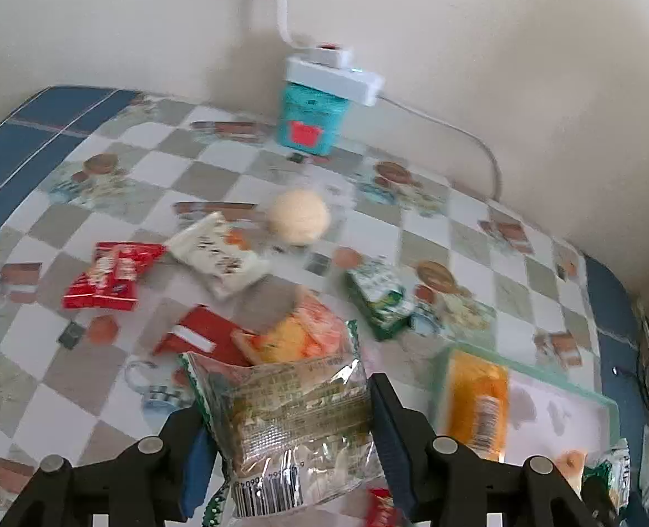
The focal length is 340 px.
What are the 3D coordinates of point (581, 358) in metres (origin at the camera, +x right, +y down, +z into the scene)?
(0.356, 0.117, 0.355)

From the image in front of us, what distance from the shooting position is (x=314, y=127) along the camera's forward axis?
1.347ft

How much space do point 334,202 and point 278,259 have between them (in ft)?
0.368

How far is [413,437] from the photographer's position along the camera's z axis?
7.8 cm

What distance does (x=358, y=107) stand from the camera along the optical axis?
452mm

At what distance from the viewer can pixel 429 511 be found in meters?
0.059

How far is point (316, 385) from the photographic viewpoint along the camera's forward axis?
102 mm

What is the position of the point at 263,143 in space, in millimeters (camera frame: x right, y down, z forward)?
(-81, -166, 443)

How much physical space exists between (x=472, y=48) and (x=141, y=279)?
18.44 inches

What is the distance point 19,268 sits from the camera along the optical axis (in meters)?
0.248

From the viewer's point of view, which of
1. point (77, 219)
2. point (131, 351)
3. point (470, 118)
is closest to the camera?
point (131, 351)

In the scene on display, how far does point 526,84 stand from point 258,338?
0.456 meters

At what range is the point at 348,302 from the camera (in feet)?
1.047

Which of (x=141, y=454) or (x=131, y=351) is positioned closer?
(x=141, y=454)

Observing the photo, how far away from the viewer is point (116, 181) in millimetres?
344

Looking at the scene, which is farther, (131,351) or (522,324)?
(522,324)

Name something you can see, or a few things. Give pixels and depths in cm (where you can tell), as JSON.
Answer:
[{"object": "white packet", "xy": [217, 253], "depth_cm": 29.4}, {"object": "round bun", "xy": [298, 217], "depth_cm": 32.0}, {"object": "clear-wrapped bread packet", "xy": [295, 428]}, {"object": "red packet", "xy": [112, 275], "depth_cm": 23.4}, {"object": "green carton", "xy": [378, 295], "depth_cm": 30.2}, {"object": "teal box", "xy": [309, 120], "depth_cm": 40.4}]

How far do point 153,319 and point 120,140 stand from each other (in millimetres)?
292
